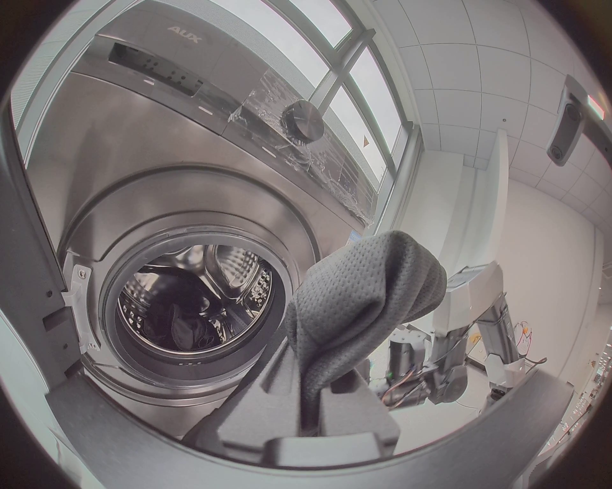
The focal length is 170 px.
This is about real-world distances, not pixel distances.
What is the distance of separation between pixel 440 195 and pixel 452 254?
2.969 feet

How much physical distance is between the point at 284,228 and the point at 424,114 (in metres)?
2.811

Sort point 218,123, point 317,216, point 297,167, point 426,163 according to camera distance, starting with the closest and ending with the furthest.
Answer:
point 218,123
point 297,167
point 317,216
point 426,163

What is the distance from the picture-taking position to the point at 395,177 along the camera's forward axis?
2063 millimetres

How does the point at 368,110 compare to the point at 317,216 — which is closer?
the point at 317,216

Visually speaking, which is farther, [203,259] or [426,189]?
[426,189]

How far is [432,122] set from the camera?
1.661 metres

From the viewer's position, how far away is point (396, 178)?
2065 millimetres

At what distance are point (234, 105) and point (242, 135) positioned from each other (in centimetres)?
3.4

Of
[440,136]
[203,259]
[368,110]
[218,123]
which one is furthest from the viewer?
[440,136]

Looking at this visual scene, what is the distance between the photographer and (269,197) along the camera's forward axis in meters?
0.220

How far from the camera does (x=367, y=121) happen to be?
4.475 ft

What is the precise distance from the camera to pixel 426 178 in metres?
2.164

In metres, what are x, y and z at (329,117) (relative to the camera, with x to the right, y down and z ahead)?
(0.188, -0.989, 1.090)

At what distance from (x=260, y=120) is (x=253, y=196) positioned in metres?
0.093

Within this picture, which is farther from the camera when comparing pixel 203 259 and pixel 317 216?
pixel 203 259

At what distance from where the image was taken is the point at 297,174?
0.722 feet

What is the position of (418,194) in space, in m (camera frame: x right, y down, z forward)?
(1.743, -0.763, 2.187)

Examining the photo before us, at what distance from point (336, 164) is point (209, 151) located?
196 mm

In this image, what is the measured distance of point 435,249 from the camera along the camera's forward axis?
1.947 metres

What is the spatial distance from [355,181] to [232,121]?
24.5cm

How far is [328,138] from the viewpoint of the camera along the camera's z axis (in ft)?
0.770

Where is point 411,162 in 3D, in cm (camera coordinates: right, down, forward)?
(151.7, -116.9, 196.8)
